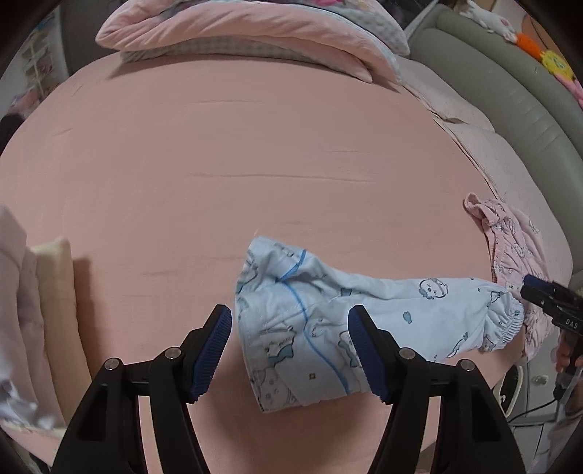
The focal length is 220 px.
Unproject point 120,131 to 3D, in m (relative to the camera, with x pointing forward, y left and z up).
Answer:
(0.302, 0.324, 0.226)

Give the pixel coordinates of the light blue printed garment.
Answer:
(328, 328)

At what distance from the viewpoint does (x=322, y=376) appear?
0.518 ft

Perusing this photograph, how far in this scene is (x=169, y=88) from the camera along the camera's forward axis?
392 mm

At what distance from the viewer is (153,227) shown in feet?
0.774

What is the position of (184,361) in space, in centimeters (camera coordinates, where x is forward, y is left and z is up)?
(7.5, 4.1, -4.5)

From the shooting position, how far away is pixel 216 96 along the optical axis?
0.387 meters

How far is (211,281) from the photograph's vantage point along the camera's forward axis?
0.224 metres

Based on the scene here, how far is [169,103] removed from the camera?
0.358 meters

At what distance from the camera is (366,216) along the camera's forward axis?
29.8 centimetres

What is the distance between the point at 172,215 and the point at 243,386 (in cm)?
20.8

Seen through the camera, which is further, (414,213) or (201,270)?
(414,213)

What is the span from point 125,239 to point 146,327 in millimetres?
112

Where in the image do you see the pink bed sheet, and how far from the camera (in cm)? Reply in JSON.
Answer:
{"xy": [255, 164], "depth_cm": 30.5}

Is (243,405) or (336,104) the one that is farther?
(336,104)

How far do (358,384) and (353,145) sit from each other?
0.377 metres

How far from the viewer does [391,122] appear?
18.32 inches

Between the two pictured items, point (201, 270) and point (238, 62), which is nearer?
point (201, 270)

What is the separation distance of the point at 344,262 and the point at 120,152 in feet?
1.299
